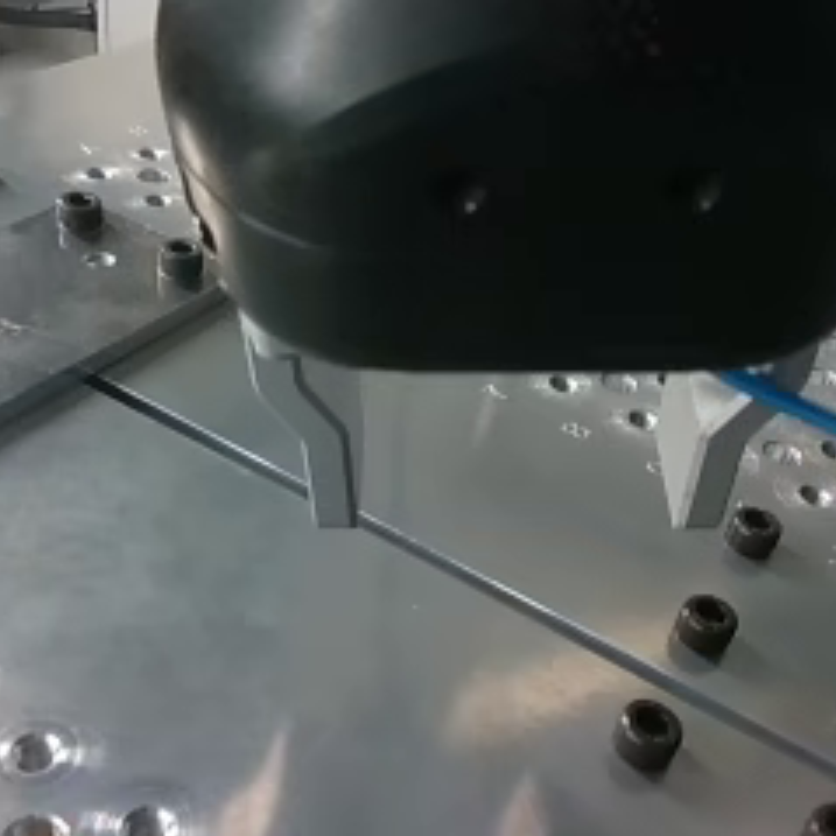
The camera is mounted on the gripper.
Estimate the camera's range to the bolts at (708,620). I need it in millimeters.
around 191 mm

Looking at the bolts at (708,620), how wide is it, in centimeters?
around 1.0 cm

